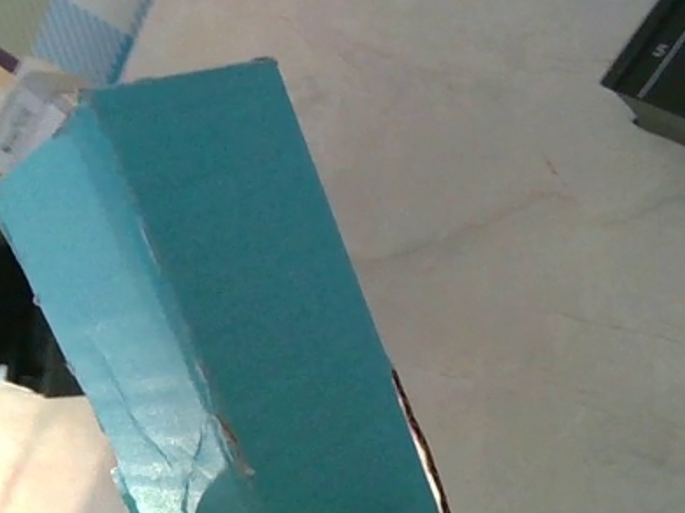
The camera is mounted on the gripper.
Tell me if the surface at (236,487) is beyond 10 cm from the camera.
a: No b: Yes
a
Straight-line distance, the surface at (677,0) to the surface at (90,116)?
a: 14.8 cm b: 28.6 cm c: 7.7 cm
b
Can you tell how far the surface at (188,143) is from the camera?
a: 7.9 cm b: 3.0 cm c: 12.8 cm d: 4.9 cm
a
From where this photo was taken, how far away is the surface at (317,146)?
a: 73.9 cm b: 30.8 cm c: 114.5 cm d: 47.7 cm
d
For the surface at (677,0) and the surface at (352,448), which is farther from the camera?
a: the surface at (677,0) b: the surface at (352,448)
a
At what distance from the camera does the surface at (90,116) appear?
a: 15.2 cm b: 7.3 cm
b
